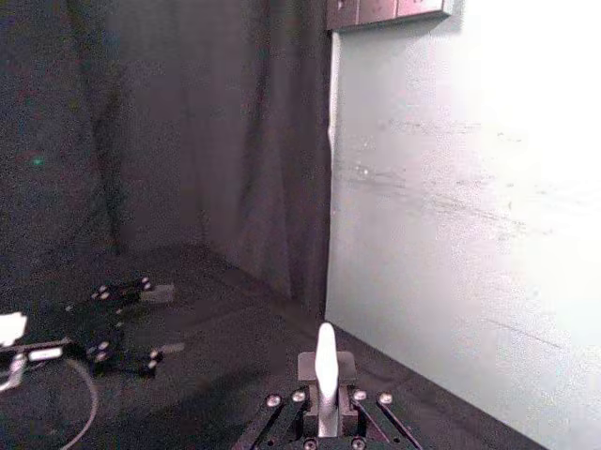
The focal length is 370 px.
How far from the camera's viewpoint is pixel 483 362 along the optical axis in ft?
2.335

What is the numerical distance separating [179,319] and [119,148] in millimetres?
376

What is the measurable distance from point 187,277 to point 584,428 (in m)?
0.729

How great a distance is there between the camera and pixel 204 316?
1.878 feet

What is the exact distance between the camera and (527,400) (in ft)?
2.178

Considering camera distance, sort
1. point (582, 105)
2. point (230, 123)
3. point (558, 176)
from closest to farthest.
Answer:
point (582, 105)
point (558, 176)
point (230, 123)

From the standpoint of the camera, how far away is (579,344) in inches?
23.18

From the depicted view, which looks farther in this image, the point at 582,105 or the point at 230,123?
the point at 230,123

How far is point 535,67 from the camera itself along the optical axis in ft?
1.840

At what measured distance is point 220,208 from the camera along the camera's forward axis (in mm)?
863

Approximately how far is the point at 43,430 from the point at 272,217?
2.018 feet

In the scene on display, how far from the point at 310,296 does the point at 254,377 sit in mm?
516

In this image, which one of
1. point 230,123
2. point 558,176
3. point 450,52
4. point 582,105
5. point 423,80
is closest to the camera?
point 582,105

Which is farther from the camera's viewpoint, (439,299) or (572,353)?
(439,299)

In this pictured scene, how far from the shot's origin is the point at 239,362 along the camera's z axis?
474 millimetres

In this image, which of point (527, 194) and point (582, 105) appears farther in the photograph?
point (527, 194)

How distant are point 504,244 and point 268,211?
50.8 centimetres

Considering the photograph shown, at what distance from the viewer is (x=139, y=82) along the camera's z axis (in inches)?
27.60

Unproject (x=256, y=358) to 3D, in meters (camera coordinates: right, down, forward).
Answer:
(-0.056, 0.174, 0.482)

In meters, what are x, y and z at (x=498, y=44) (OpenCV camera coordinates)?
(0.320, -0.293, 0.591)

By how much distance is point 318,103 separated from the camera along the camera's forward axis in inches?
32.51

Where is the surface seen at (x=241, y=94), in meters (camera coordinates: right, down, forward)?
(-0.125, -0.283, 0.794)

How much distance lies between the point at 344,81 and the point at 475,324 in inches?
22.90
